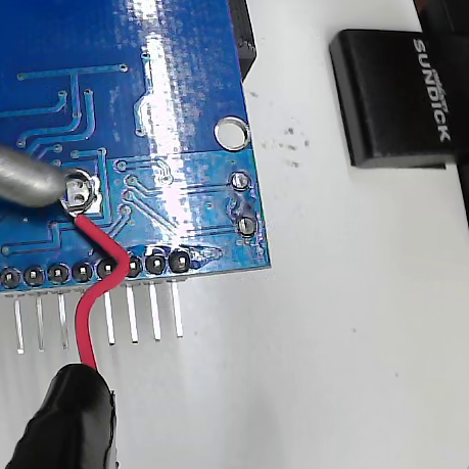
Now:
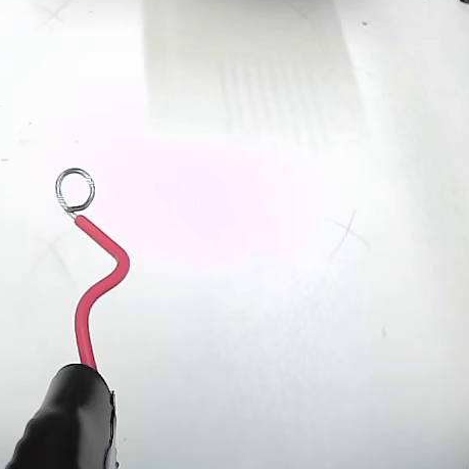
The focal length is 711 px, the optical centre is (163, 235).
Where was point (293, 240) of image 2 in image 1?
out of view
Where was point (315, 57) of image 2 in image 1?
[125, 317]
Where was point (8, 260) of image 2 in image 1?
out of view
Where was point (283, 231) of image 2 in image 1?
out of view
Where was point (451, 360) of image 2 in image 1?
out of view
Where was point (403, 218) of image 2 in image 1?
out of view
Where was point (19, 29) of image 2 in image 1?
out of view
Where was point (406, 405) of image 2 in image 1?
out of view
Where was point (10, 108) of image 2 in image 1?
out of view
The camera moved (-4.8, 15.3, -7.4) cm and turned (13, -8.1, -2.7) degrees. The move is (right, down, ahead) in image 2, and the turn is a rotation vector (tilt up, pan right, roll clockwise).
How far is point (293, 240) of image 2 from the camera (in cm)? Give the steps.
Match in image 1: out of view, so can't triangulate
Depth ~ 25.1 cm
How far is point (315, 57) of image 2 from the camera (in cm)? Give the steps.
Match in image 1: (125, 317)
Lens distortion: too large to triangulate
Depth ~ 28.8 cm
